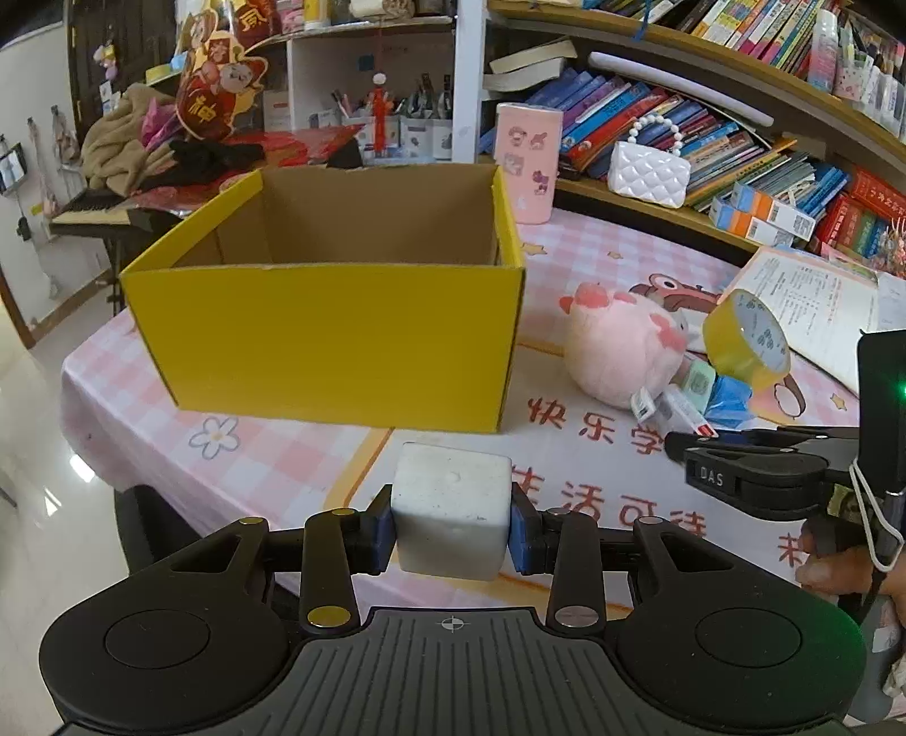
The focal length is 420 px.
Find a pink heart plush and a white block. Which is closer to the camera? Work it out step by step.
Pink heart plush: at (624, 343), depth: about 25.1 cm
White block: at (451, 496), depth: about 11.9 cm
Depths: 11.9 < 25.1
Answer: white block
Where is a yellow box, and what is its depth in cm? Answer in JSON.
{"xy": [316, 295], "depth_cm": 19.9}
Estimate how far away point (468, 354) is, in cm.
22.4
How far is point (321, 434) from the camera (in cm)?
26.3
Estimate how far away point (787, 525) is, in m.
0.22
